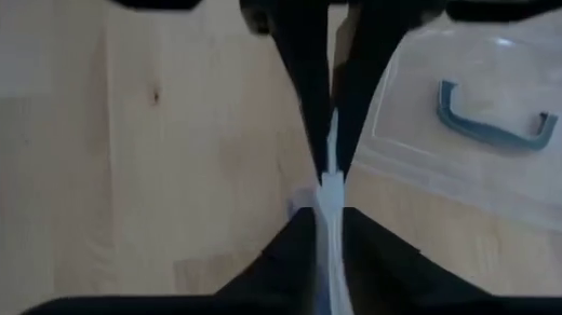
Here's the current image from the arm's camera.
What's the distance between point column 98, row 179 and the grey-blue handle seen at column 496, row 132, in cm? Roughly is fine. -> 33 cm
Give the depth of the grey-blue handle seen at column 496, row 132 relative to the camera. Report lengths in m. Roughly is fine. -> 0.29 m
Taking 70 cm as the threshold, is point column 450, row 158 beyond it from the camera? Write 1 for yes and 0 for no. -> 0
